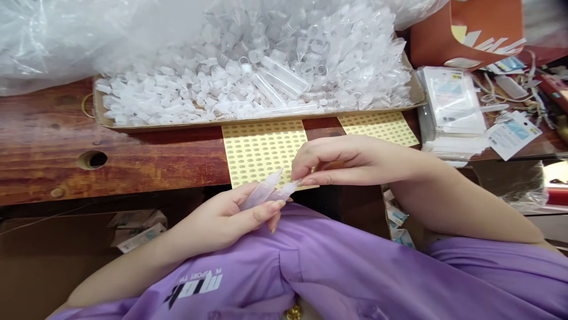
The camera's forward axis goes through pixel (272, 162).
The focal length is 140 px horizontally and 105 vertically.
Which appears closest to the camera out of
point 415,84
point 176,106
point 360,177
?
point 360,177

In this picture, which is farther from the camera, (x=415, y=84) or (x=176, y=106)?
(x=415, y=84)

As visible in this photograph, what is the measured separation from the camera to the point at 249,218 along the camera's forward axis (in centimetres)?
12.7

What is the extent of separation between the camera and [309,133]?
0.229m

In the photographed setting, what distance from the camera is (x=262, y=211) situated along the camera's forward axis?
0.434ft

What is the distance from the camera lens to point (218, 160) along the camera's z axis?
0.656 feet

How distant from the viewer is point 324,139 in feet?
0.468

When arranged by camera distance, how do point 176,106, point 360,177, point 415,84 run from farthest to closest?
point 415,84 > point 176,106 > point 360,177

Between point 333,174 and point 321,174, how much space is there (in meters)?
0.011

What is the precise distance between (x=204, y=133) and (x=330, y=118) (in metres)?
0.202

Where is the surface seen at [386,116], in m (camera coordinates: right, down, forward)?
(0.205, -0.109, 0.256)

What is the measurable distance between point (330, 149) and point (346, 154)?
0.015 m

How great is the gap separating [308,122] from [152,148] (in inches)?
9.15

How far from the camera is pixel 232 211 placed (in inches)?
5.28

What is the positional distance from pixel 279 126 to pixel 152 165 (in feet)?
0.625

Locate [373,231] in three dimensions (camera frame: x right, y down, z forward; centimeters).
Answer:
(31.1, 28.0, 43.6)

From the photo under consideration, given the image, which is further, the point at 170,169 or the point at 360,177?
the point at 170,169

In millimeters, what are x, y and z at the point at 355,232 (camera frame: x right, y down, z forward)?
(116, 128, 197)

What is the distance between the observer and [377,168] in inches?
4.64

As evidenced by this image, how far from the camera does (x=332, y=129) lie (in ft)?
0.770

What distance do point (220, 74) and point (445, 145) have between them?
0.369 meters

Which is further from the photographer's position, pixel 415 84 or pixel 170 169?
pixel 415 84

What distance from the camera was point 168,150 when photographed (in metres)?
0.194
